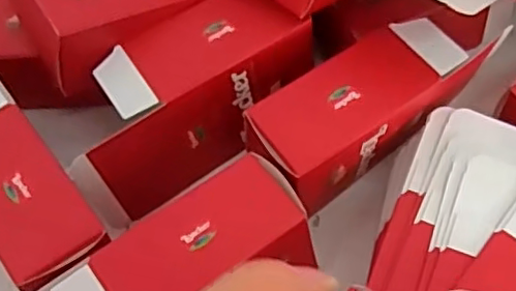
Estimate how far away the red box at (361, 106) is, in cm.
37.8
